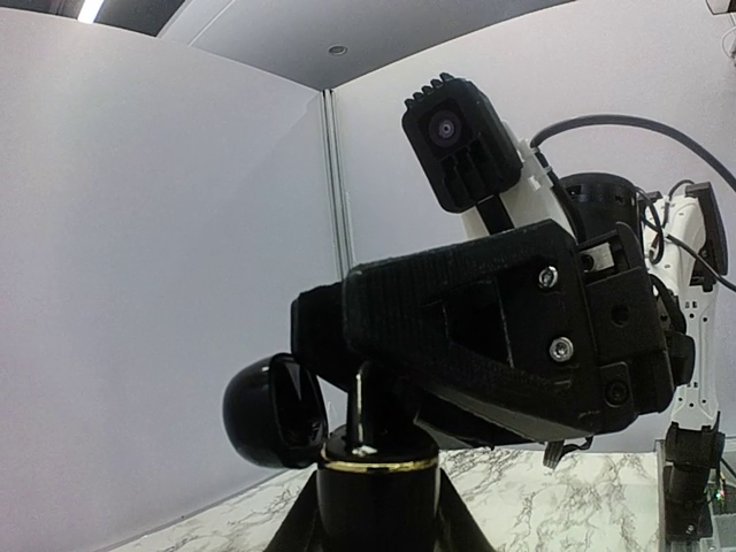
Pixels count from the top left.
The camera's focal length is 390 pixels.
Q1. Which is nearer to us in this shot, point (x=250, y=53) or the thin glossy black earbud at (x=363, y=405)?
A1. The thin glossy black earbud at (x=363, y=405)

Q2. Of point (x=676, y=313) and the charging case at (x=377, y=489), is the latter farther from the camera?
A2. No

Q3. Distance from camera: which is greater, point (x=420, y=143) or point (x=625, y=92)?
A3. Point (x=625, y=92)

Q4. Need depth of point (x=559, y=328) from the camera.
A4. 10 cm

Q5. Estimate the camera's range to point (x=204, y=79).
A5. 71 cm

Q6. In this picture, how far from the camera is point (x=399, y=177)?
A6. 91 cm

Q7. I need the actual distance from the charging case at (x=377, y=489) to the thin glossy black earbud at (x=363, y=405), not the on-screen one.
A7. 2 cm

